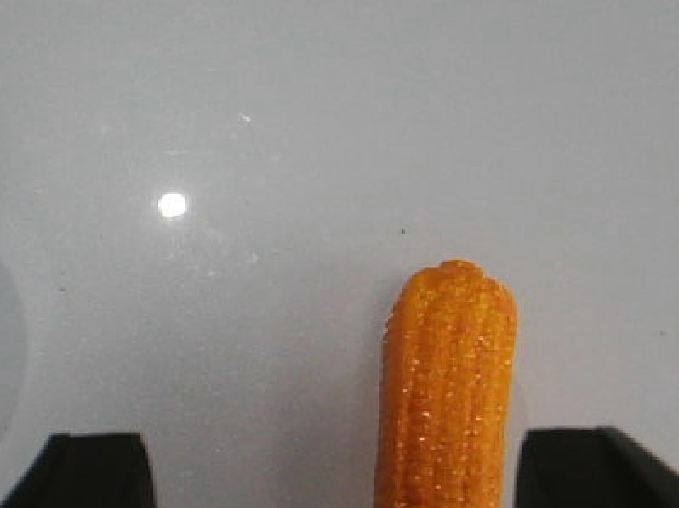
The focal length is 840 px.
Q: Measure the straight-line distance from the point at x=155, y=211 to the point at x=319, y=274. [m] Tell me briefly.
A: The 3D distance between the point at x=155, y=211 and the point at x=319, y=274 comes to 0.075 meters.
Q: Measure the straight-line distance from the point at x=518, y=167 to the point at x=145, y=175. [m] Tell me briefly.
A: The 3D distance between the point at x=518, y=167 and the point at x=145, y=175 comes to 0.163 meters.
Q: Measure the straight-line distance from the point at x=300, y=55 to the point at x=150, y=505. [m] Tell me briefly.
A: The 3D distance between the point at x=300, y=55 and the point at x=150, y=505 comes to 0.314 meters.
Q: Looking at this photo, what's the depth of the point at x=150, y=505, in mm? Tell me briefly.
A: The z-distance from the camera to the point at x=150, y=505 is 111 millimeters.
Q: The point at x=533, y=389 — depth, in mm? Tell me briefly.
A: Looking through the camera, the point at x=533, y=389 is about 324 millimeters away.
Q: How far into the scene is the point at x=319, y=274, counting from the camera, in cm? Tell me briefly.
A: The camera sees the point at x=319, y=274 at a depth of 34.4 centimeters.
